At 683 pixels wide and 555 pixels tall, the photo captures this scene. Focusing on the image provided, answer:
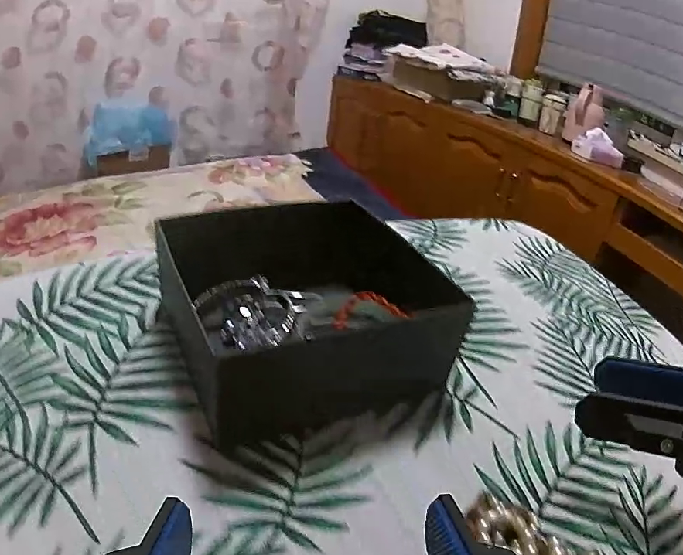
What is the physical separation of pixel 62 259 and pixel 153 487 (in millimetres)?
859

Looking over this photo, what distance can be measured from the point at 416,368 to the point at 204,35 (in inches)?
80.41

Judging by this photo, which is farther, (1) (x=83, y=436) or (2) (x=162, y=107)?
(2) (x=162, y=107)

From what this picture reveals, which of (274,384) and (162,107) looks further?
(162,107)

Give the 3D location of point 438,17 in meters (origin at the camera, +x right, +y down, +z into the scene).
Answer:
(0.453, -1.229, 1.943)

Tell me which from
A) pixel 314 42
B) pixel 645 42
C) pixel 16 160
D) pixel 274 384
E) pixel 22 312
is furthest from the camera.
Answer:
pixel 314 42

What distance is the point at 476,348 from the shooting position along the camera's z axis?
0.287 metres

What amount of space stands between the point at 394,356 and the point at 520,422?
0.088 metres

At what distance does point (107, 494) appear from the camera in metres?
0.163

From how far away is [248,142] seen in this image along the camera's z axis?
7.034 ft

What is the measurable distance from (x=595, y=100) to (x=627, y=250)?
60.0 centimetres

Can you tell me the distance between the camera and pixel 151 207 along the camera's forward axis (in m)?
1.114

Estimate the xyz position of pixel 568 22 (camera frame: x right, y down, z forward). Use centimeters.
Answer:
(92.1, -110.4, 160.6)

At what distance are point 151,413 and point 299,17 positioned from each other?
217.6cm

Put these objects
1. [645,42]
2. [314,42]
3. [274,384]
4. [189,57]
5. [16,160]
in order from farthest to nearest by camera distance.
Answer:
[314,42] → [189,57] → [16,160] → [645,42] → [274,384]

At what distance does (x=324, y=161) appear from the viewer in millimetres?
1508

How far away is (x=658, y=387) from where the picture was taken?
0.171m

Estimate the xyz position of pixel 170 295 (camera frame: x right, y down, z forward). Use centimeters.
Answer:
(-8.7, 0.7, 23.5)

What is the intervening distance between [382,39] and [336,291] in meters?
2.010

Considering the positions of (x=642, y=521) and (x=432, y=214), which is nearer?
(x=642, y=521)

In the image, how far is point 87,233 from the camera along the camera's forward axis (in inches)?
38.02

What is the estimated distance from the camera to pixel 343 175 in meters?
1.419

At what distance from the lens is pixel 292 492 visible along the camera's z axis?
0.591 feet
